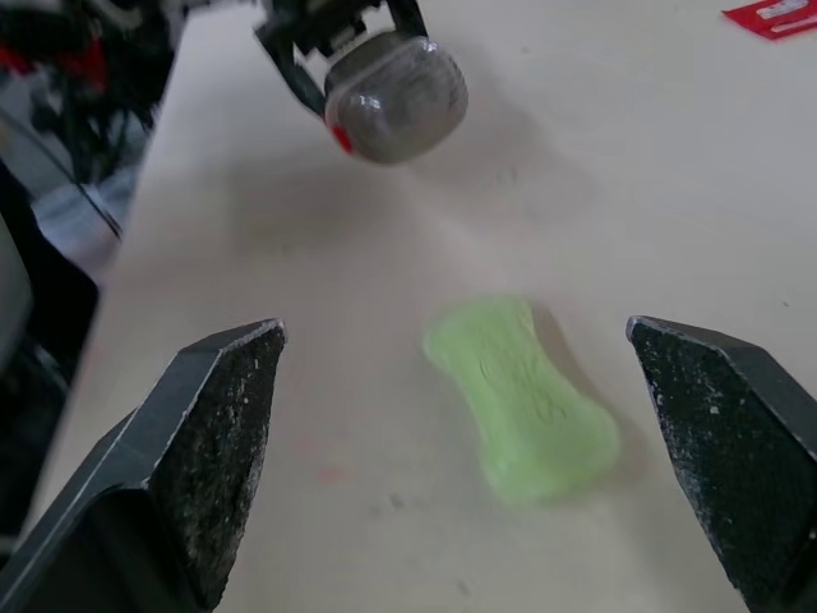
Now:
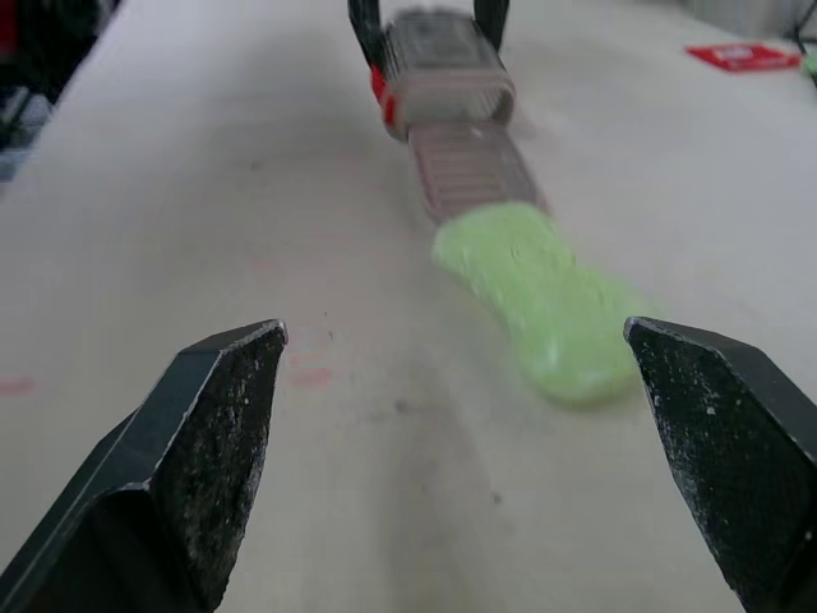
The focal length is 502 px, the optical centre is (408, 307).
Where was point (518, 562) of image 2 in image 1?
out of view
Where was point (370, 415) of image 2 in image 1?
[363, 509]
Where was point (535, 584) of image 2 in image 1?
out of view
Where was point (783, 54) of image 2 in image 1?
out of view
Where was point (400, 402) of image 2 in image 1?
[387, 496]
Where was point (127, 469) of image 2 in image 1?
on the gripper
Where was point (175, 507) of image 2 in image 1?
on the gripper
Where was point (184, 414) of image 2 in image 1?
on the gripper
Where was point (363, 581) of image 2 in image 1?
out of view
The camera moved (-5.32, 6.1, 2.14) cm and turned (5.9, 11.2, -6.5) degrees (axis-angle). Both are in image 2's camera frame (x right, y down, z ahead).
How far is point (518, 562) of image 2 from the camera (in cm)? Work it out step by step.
Same point in image 1: out of view, so can't triangulate
Depth ≈ 12.6 cm
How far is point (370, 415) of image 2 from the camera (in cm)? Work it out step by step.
Same point in image 1: (363, 509)
Lens distortion: small
With the camera's turn undone = (363, 509) rotated by (-5.9, -11.2, 6.5) degrees = (228, 569)
Parallax in y = 569 − 415 = 154 px
Pixels from centre = 569 − 307 = 262 px
Depth = (focal length × move down − pixels from centre × move ahead) / parallax = (502 × 6.1 − 262 × 2.14) / 154 = (3062.2 − 560.68) / 154 = 2501.52 / 154 = 16.2 cm
